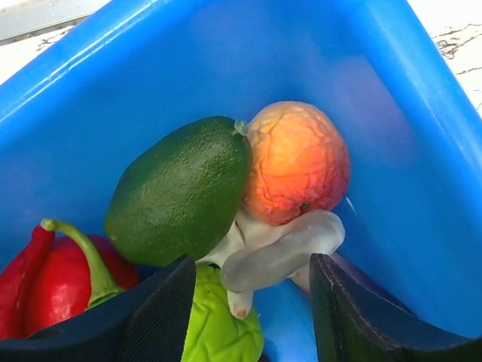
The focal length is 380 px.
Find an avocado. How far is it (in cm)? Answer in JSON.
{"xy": [178, 193], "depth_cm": 16.0}
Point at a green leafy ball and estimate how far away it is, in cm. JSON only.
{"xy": [224, 342], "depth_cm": 18.6}
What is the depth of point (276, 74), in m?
0.173
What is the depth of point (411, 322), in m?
0.082
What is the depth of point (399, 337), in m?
0.068
